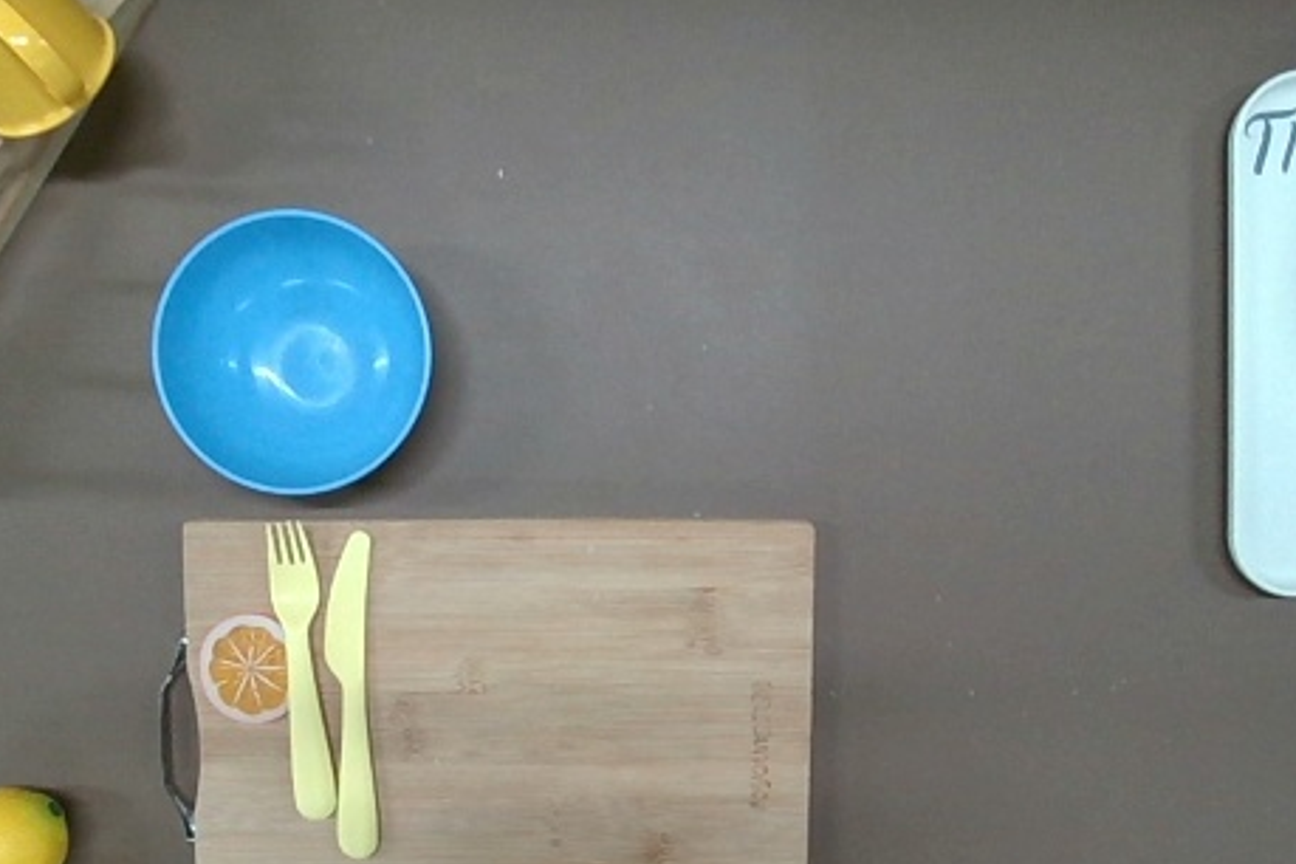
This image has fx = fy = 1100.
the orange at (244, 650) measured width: 4.5 centimeters
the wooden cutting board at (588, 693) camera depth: 57.3 centimeters
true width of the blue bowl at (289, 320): 13.4 centimeters
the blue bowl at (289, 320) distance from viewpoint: 55.7 centimeters
